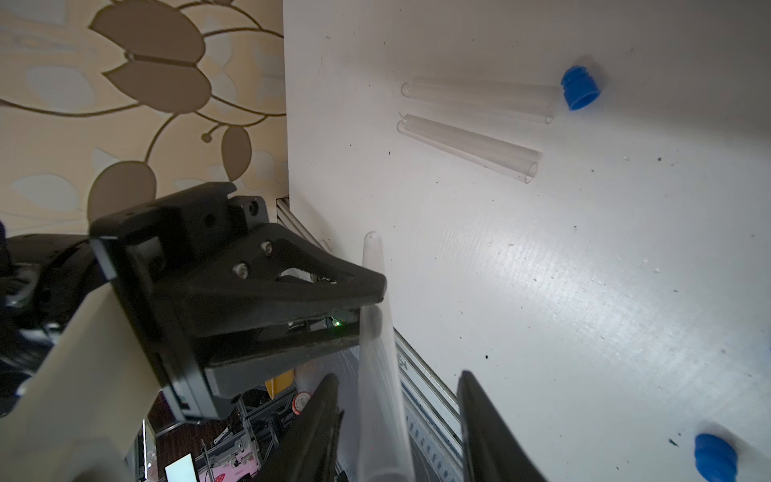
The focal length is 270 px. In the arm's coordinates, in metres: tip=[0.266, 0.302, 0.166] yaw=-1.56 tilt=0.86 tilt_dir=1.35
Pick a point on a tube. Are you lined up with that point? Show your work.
Tube: pixel (510, 159)
Going straight down, the gripper lands at: (558, 268)
Offset right in the picture ≈ -0.044 m
Offset up in the picture ≈ 0.070 m
Picture right, in the arm's axes = (cos(yaw), sin(yaw)) = (cos(-1.56), sin(-1.56)) = (0.011, -1.000)
Picture up, in the arm's axes = (-sin(yaw), cos(yaw)) = (1.000, 0.011)
Move = offset right × picture right + offset up × picture up = -0.044 × (0.011, -1.000) + 0.070 × (1.000, 0.011) = (0.070, 0.045) m
Target = tip + move = (0.266, 0.302) + (0.070, 0.045) = (0.336, 0.347) m
Distance to move = √(0.070² + 0.045²) = 0.083 m
Lined up (within 0.02 m)? 0.083 ≥ 0.02, so no
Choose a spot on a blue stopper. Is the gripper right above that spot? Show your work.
Blue stopper: pixel (579, 86)
Going straight down, the gripper lands at: (558, 268)
Offset right in the picture ≈ -0.003 m
Offset up in the picture ≈ 0.111 m
Picture right, in the arm's axes = (cos(yaw), sin(yaw)) = (cos(-1.56), sin(-1.56)) = (0.011, -1.000)
Picture up, in the arm's axes = (-sin(yaw), cos(yaw)) = (1.000, 0.011)
Move = offset right × picture right + offset up × picture up = -0.003 × (0.011, -1.000) + 0.111 × (1.000, 0.011) = (0.111, 0.004) m
Target = tip + move = (0.266, 0.302) + (0.111, 0.004) = (0.377, 0.306) m
Distance to move = √(0.111² + 0.004²) = 0.111 m
Lined up (within 0.02 m)? 0.111 ≥ 0.02, so no
